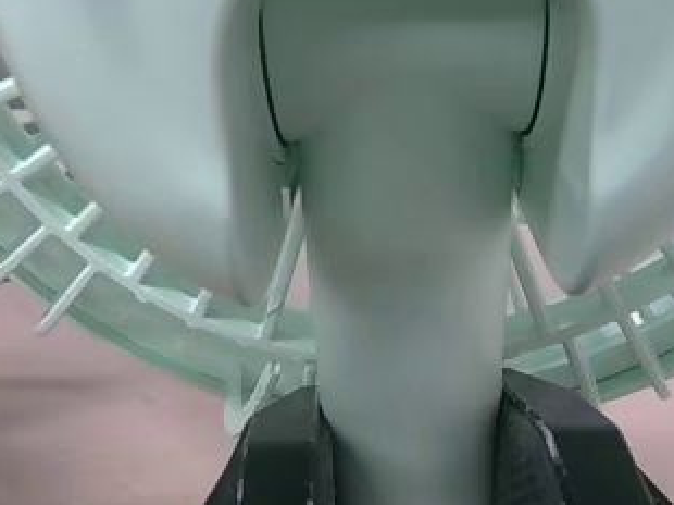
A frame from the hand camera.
[request] What's the camera's distance to the spot at pixel (75, 247)? Roughly is fine.
[reply] 106mm.
[request] Given the spot at pixel (329, 66) and the spot at pixel (85, 445), return the one farther from the camera.
[reply] The spot at pixel (85, 445).
[request] I'd like to know which is nearer the camera: the spot at pixel (459, 397) or the spot at pixel (205, 345).
[reply] The spot at pixel (459, 397).
[request] Who's closer to the camera, the spot at pixel (131, 314) or the spot at pixel (416, 442)?
[reply] The spot at pixel (416, 442).
[request] How far does the spot at pixel (329, 66) sit from the spot at pixel (75, 247)? Roughly is fine.
[reply] 54mm.
[request] What is the true 3D distance from the spot at pixel (459, 397) to the spot at pixel (416, 442)? Roughly is fine.
[reply] 6mm.
